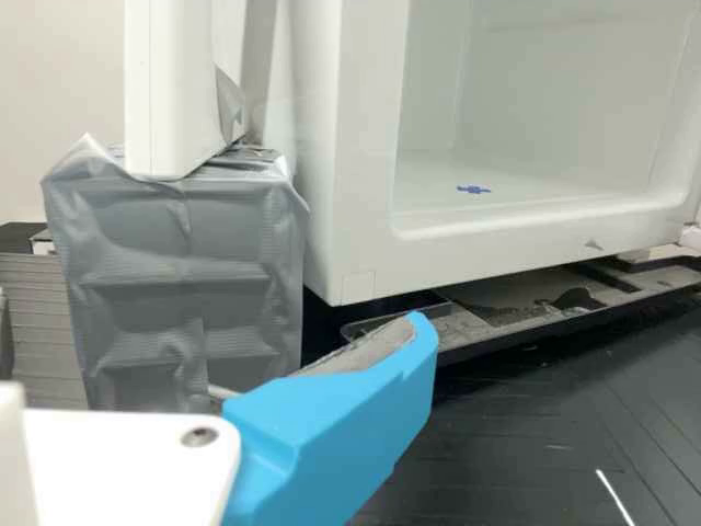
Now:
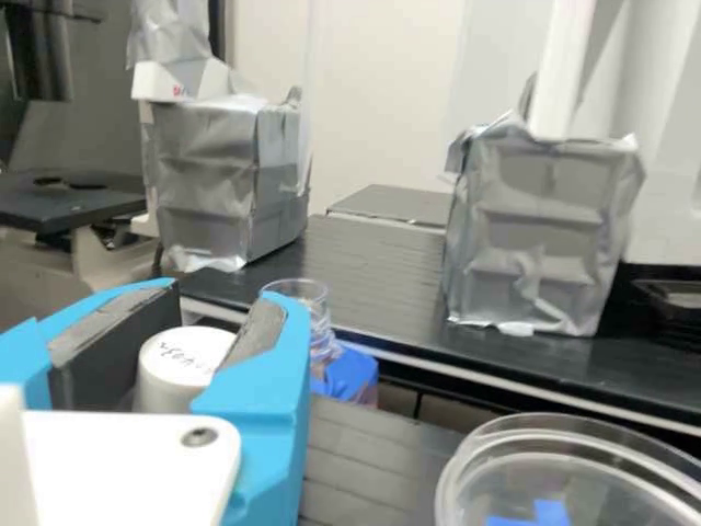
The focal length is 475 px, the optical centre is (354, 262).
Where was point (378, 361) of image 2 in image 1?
out of view
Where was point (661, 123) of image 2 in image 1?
[332, 132]
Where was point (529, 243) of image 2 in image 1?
[179, 319]
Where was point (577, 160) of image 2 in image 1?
[211, 201]
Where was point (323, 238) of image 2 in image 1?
out of view
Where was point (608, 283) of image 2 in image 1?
[297, 350]
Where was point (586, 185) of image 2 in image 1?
[233, 233]
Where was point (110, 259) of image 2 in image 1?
out of view
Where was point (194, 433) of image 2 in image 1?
on the gripper
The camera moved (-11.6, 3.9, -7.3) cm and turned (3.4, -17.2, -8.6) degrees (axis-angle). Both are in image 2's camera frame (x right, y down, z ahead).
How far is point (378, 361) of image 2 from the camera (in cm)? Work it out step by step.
Match in image 1: out of view, so can't triangulate
Depth ≈ 27.0 cm
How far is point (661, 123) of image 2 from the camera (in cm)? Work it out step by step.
Match in image 1: (332, 132)
Lens distortion: small
With the camera's turn undone = (332, 132) rotated by (-3.4, 17.2, 8.6) degrees = (494, 167)
Disparity in x = 494 - 661 = -167 px
Pixels from centre = 494 - 354 = 140 px
Depth = (focal length · move right - pixels from centre · move ahead) / disparity = (475 · (-11.6) - 140 · (-7.3)) / (-167) = (-5510 - (-1022)) / (-167) = -4488 / (-167) = 26.9 cm
